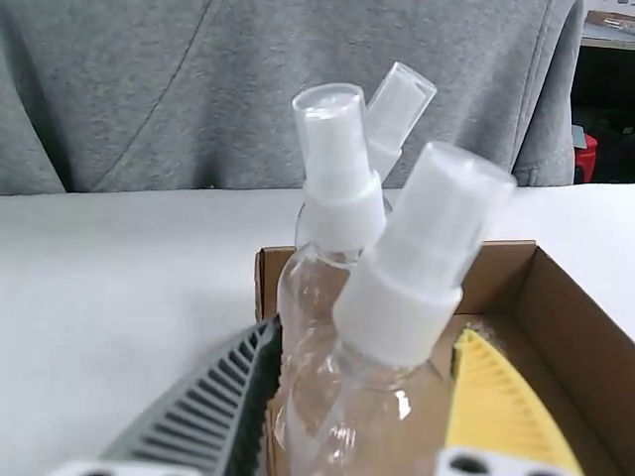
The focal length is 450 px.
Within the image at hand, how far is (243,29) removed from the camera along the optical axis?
1.007 ft

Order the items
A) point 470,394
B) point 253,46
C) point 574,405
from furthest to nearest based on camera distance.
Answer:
point 253,46, point 574,405, point 470,394

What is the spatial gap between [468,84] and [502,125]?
2.36 inches

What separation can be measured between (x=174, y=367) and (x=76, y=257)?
0.387ft

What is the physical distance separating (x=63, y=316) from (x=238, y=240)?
0.120 metres

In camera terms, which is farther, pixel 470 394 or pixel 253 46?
pixel 253 46

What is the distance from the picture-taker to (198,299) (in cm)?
26.8

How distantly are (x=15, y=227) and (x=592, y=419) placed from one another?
36.4 centimetres

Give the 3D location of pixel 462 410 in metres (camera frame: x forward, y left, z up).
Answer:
(0.090, -0.029, -0.034)

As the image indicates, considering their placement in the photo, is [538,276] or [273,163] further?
[273,163]

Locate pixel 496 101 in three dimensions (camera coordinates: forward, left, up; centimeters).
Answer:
(40.0, -15.8, 12.2)

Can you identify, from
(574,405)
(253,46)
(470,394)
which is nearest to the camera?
(470,394)

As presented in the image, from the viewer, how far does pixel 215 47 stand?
12.29 inches

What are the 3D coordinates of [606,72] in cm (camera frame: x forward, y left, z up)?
(174.9, -112.6, 64.9)

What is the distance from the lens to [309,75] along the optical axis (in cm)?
33.7

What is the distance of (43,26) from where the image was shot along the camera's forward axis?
300 millimetres

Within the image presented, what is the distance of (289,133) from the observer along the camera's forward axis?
36.3 centimetres

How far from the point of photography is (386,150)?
165mm

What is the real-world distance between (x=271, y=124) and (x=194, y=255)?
4.85 inches

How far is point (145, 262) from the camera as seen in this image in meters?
0.293

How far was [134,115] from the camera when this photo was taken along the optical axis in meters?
0.339

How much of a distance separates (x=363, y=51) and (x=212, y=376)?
298 millimetres

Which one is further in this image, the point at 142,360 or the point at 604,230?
the point at 604,230
